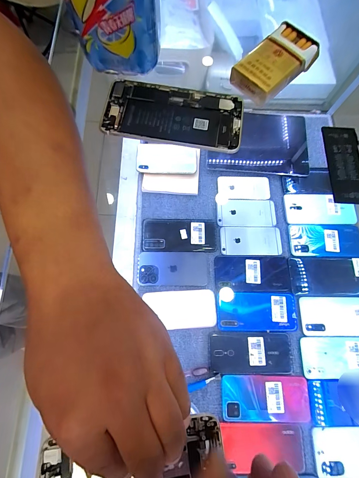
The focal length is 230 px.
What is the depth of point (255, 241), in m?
0.514
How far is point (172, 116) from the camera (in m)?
0.260
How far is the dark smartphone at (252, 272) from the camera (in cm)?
49.2
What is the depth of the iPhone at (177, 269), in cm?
48.9
